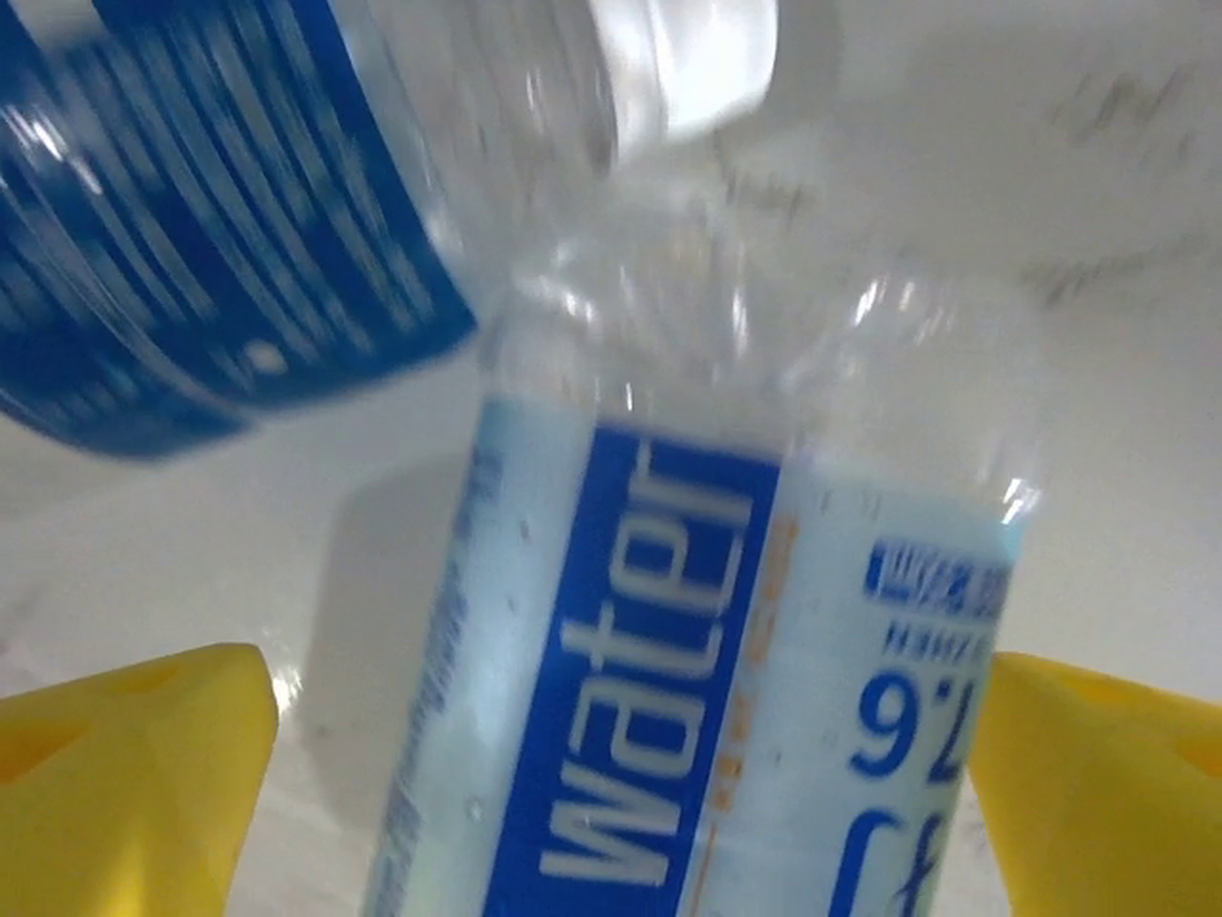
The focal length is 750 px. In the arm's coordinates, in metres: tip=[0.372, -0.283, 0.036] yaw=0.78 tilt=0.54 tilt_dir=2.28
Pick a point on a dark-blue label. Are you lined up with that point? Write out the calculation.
Dark-blue label: pixel (210, 249)
Going straight down, the gripper lands at: (615, 688)
Gap right in the image: about -0.036 m
Gap up in the image: about 0.046 m
Image right, in the arm's axes = (cos(yaw), sin(yaw)) = (cos(0.78), sin(0.78)) = (0.711, 0.703)
Image up, in the arm's axes = (-sin(yaw), cos(yaw)) = (-0.703, 0.711)
Move = gap right * image right + gap up * image up = -0.036 * (0.711, 0.703) + 0.046 * (-0.703, 0.711) = (-0.058, 0.007) m
Target = tip + move = (0.372, -0.283) + (-0.058, 0.007) = (0.314, -0.276) m
Length of the move = sqrt((-0.058)^2 + 0.007^2) = 0.058 m
Lined up (within 0.02 m)? 0.058 >= 0.02, so no
